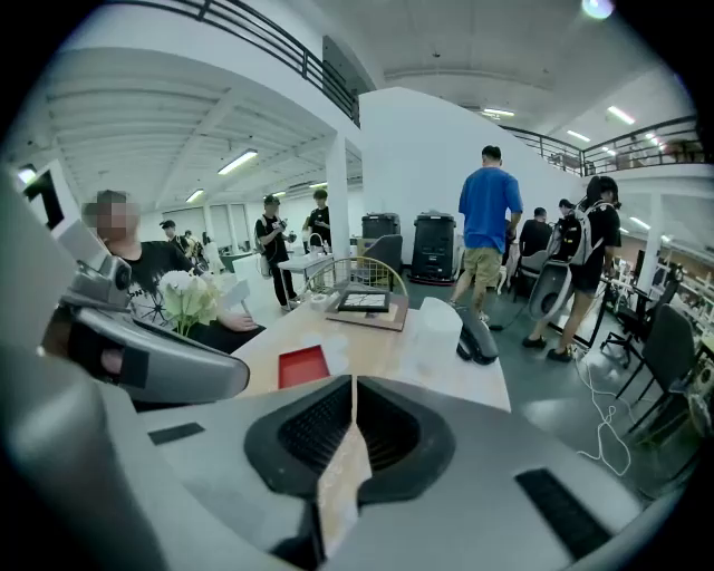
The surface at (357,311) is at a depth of 0.49 meters.
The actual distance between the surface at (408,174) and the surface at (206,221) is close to 5.46 meters.
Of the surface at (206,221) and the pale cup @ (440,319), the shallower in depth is the pale cup @ (440,319).
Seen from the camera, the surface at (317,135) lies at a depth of 2.25 meters.
